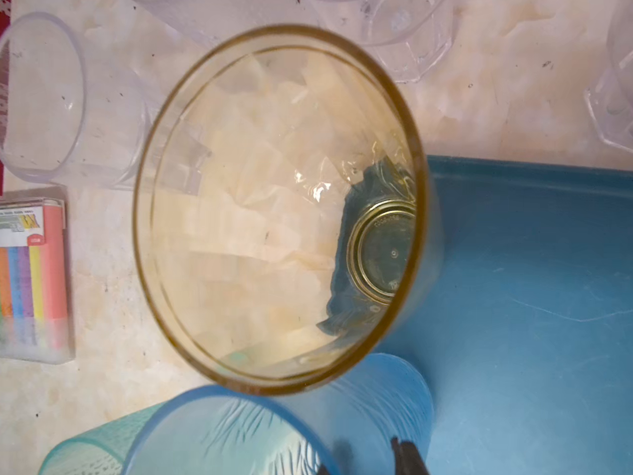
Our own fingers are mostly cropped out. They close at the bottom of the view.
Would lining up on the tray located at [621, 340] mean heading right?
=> Yes
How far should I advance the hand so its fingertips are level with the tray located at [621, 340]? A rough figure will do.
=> 9 centimeters
